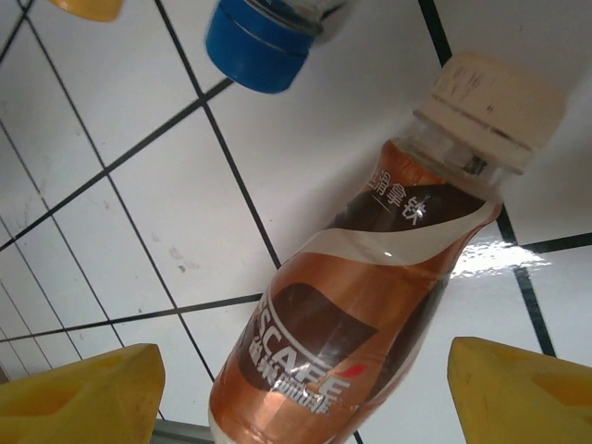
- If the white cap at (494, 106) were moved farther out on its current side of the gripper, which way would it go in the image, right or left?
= right
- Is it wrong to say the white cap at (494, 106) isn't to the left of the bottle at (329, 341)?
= no
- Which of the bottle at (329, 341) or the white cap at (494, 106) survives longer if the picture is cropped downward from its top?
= the bottle
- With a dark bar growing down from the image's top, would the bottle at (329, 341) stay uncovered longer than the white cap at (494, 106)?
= yes
